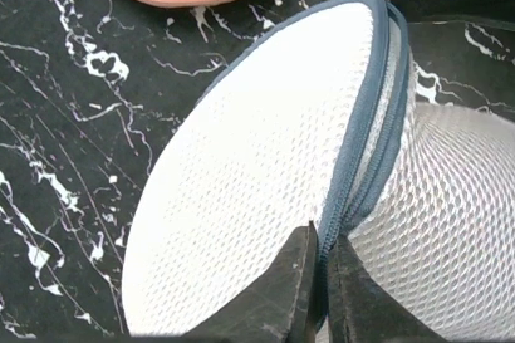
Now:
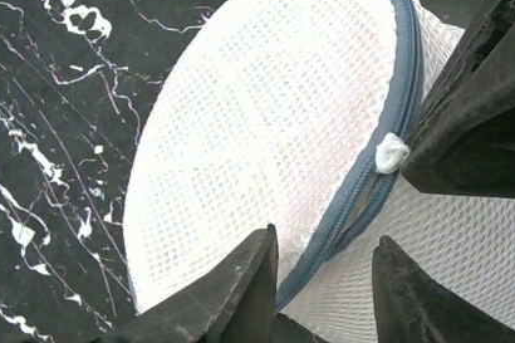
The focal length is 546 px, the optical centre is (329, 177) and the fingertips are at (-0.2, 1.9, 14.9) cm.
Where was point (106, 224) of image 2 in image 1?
[117, 247]
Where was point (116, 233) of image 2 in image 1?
[123, 258]
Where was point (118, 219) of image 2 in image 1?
[125, 245]
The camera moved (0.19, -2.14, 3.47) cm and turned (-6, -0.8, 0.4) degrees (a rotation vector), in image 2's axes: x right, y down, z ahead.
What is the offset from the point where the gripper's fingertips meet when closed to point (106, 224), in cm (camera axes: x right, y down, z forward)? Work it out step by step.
In image 1: (117, 247)
Lens distortion: small
Corrected for the turn = (117, 247) rotated by (6, 0.8, -0.4) degrees = (128, 191)
Shift in y = 191 - 224 = -33 px
Pixels from centre = 191 - 177 = 14 px
Depth = (focal length × move down - pixels from centre × move ahead) / shift = (546 × (-2.14) - 14 × 3.47) / (-33) = (-1168.44 - 48.58) / (-33) = -1217.02 / (-33) = 36.9 cm
Right of the camera = (x - centre x) × depth / focal length = (106 - 329) × 36.9 / 546 = -15.1 cm
Down from the camera = (y - centre y) × depth / focal length = (224 - 177) × 36.9 / 546 = 3.2 cm
From the fingertips = (right, down, depth) - fingertips = (-15.1, 3.2, 36.9) - (-0.2, 1.9, 14.9) = (-14.9, 1.3, 22.0) cm
Is that point where the fingertips would close? no
